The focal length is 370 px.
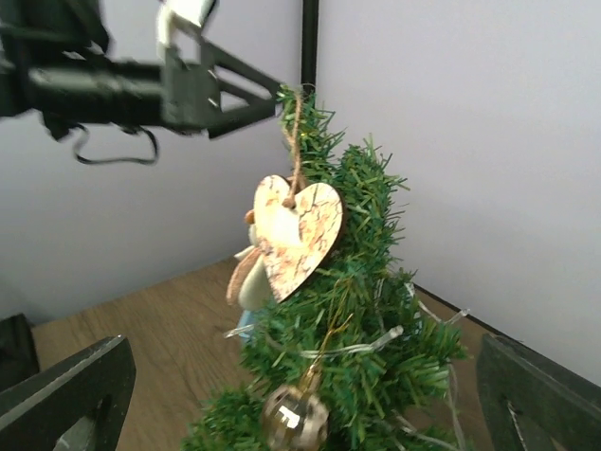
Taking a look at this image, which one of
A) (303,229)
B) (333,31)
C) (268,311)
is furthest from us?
(333,31)

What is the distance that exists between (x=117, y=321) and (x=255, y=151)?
51.5 centimetres

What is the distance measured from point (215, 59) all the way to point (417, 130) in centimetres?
58.6

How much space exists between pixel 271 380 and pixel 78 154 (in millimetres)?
631

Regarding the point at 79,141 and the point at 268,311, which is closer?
the point at 268,311

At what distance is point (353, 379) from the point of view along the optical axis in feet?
0.66

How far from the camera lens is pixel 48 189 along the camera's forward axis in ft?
2.26

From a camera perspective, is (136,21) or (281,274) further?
(136,21)

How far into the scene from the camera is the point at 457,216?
2.477ft

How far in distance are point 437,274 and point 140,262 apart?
68.8cm

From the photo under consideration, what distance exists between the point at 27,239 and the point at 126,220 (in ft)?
0.60

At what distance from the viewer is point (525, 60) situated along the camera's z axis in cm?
58.8

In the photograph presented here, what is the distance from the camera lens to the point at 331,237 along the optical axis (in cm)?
20.2

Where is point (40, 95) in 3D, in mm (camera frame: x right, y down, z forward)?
(-210, -105, 294)

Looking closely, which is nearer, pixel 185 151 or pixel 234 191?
pixel 185 151

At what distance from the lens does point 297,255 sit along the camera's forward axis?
22.0 cm

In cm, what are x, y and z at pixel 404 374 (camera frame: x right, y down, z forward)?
(6.8, 9.8, 24.2)

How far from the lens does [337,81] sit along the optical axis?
0.91 meters

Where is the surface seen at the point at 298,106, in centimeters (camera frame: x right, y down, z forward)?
(-0.1, -7.0, 21.9)

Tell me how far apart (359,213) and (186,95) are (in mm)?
168

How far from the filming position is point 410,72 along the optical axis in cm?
74.9

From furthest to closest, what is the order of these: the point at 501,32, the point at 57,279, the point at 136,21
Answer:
1. the point at 57,279
2. the point at 136,21
3. the point at 501,32

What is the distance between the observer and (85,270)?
2.600 ft
